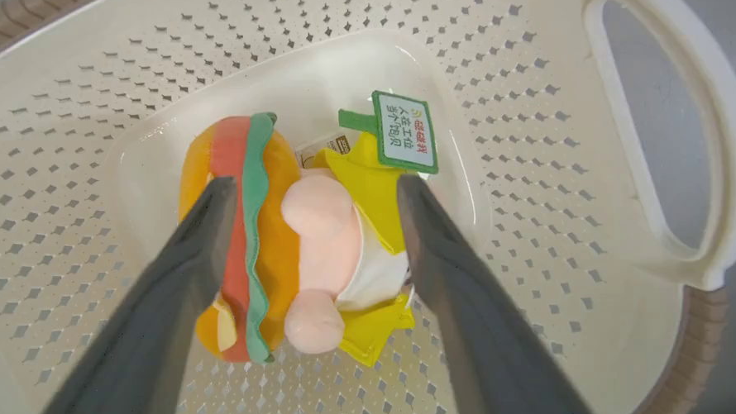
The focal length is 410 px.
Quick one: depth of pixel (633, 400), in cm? 16.6
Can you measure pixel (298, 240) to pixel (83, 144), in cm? 14.6
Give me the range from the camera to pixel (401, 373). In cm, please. 23.5
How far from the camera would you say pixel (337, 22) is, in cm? 23.6
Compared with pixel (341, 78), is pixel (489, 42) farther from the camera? No
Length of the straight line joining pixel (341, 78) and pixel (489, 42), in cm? 10.3
